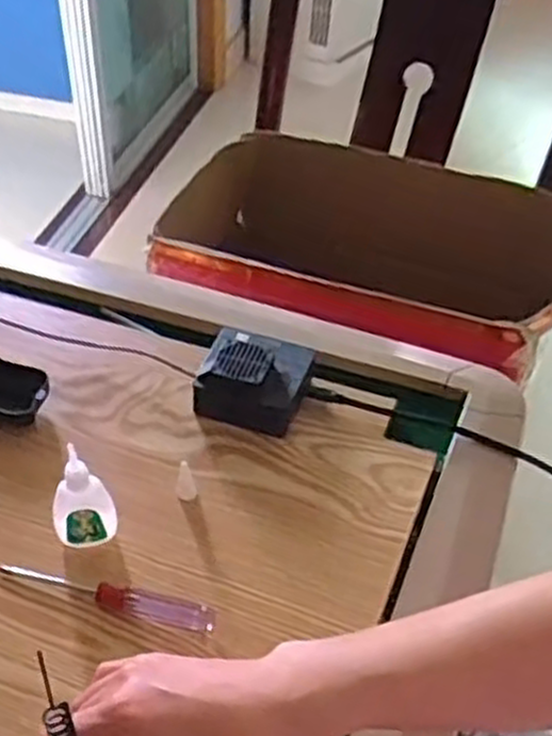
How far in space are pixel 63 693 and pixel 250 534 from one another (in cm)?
17.4

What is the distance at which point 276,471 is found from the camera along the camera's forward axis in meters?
0.615

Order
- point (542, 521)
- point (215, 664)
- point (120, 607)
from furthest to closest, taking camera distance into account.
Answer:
1. point (542, 521)
2. point (120, 607)
3. point (215, 664)

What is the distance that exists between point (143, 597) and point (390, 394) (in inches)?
10.63

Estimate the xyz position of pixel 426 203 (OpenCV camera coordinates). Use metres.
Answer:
(0.159, -0.170, 0.987)

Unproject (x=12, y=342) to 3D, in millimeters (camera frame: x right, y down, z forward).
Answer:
(-224, -21, 690)

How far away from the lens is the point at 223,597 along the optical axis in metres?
0.527

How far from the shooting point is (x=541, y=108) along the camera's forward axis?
2.428 meters

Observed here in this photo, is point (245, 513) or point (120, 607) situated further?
point (245, 513)

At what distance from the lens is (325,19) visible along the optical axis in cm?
251.4

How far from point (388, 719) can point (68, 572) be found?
244mm

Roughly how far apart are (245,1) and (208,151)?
1.567 ft

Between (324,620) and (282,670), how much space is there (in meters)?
0.150

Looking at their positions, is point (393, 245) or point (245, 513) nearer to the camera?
point (245, 513)

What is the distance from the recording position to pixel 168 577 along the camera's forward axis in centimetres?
53.8

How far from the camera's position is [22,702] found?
1.518 feet

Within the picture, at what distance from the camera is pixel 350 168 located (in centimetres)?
99.2

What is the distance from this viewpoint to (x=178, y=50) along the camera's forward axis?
8.336 ft

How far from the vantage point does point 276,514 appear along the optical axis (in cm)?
58.4

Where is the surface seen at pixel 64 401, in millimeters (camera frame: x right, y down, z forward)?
(-172, 27, 659)

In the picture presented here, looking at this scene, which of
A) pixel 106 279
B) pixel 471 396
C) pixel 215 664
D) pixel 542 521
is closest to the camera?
pixel 215 664

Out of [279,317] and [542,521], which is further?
[542,521]

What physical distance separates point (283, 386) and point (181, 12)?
2.119 meters
